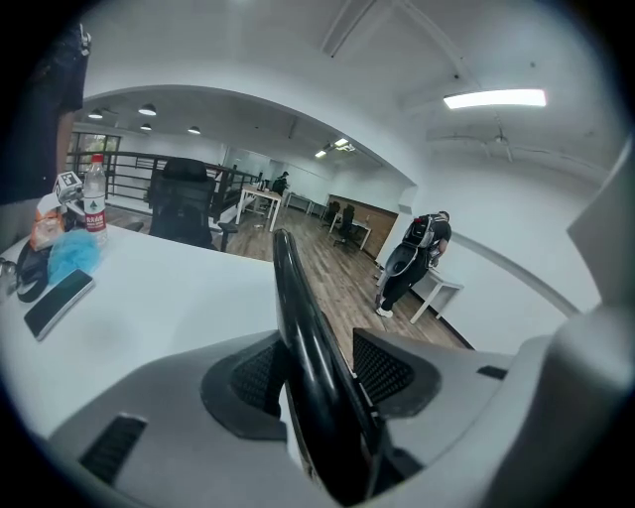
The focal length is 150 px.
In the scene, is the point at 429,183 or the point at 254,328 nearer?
the point at 254,328

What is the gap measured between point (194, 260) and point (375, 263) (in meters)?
4.03

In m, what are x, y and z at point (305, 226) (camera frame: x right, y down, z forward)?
(-0.478, -0.923, 4.774)

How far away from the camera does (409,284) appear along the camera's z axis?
5.584 feet

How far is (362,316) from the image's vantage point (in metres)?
1.67

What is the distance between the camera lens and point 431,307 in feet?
8.01

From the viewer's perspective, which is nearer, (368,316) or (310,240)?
(368,316)

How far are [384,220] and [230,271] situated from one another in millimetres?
4259

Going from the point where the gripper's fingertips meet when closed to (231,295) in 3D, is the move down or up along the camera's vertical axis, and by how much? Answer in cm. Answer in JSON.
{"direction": "down", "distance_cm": 3.7}

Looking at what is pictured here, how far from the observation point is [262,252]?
2.17 metres

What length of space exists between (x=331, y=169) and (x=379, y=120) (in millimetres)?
3559

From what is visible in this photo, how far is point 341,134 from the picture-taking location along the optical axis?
2166mm

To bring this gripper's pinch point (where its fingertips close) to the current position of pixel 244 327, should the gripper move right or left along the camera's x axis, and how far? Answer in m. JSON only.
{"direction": "left", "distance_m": 0.150}

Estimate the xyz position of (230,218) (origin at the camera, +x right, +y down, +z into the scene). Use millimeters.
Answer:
(-1796, -736, 2720)

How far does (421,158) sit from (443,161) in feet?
1.64

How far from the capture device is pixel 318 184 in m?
5.64

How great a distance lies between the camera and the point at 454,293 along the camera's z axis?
208.1 centimetres

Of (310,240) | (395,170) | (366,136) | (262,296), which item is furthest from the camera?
(310,240)

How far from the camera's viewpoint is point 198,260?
1.159ft

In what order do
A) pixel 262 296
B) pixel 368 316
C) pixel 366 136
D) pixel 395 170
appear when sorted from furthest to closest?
pixel 395 170, pixel 366 136, pixel 368 316, pixel 262 296

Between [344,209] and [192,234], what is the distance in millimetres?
3556

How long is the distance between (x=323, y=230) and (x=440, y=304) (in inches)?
158.55

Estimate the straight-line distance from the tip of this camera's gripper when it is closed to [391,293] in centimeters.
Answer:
196.9

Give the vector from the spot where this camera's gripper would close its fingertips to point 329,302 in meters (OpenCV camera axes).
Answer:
(0.109, 0.496, 1.594)

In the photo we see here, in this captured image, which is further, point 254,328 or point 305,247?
point 305,247

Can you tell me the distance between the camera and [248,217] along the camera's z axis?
3.47m

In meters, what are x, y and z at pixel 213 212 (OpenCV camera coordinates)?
(-1.793, -0.719, 2.181)
